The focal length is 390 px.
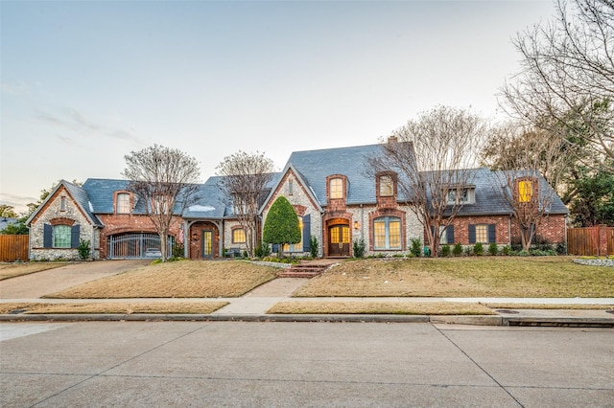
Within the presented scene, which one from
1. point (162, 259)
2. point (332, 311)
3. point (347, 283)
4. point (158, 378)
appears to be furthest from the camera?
point (162, 259)

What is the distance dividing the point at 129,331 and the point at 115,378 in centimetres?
382

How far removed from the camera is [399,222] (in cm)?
2355

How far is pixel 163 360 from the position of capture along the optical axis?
6.00 meters

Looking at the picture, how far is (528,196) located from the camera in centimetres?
2245

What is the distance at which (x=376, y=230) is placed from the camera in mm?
23844

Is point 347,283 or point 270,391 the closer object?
point 270,391

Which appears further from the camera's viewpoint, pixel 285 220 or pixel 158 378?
pixel 285 220

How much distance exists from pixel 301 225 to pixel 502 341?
1754cm

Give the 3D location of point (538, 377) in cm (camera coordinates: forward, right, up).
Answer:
(488, 291, -219)

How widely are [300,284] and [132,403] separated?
458 inches

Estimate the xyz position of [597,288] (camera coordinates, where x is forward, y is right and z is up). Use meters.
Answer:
(12.88, 9.61, -2.81)

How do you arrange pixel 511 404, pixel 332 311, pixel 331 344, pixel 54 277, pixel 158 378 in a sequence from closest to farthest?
pixel 511 404 < pixel 158 378 < pixel 331 344 < pixel 332 311 < pixel 54 277

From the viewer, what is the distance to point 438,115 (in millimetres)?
19484

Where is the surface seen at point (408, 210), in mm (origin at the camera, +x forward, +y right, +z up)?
(23422, 6094, -375)

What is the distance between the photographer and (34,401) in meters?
4.31

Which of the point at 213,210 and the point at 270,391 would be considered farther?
the point at 213,210

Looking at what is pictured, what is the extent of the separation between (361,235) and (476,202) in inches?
295

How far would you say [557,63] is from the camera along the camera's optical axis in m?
8.57

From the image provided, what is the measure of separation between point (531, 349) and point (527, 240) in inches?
728

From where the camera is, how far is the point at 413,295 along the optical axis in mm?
12266

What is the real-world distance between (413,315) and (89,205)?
26934 millimetres

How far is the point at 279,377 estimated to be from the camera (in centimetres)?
503
